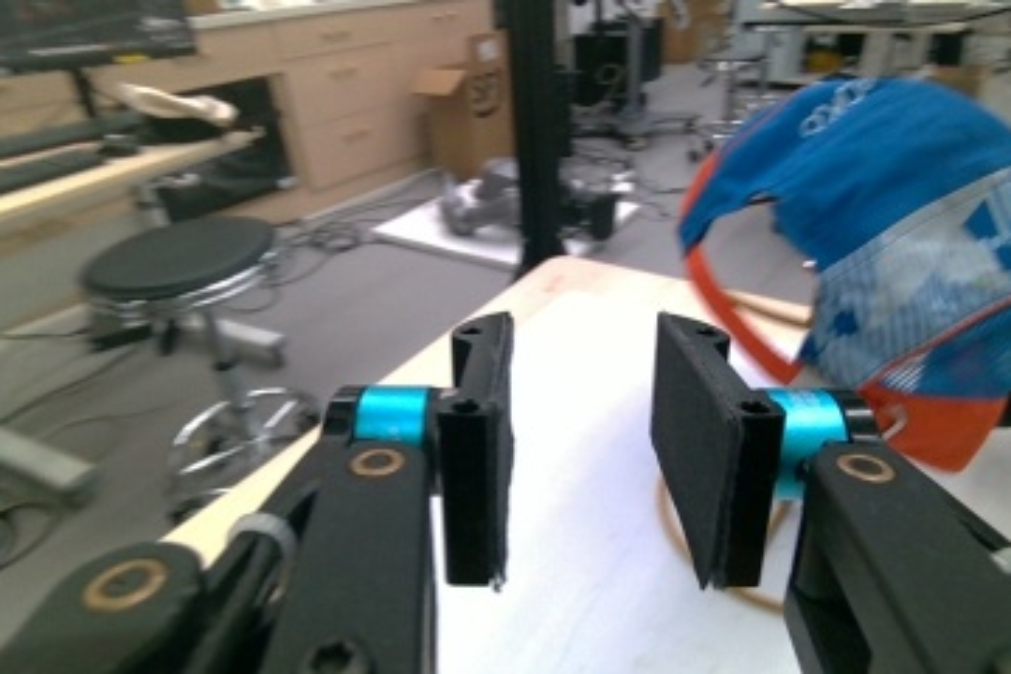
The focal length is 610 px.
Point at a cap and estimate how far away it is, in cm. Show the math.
Location: (911, 192)
Edge pixels: (809, 366), (965, 96)
Apparent span = sqrt((965 - 809)^2 + (366 - 96)^2) = 312 px
True span ≈ 12.4 cm
Distance from the camera = focal length * true span / apparent span = 610 * 12.4 / 312 = 24.2 cm
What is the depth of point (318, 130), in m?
2.716
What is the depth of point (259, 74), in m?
2.448
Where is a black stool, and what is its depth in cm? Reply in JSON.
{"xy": [172, 273], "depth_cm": 96.0}
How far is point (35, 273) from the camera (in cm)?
150.1
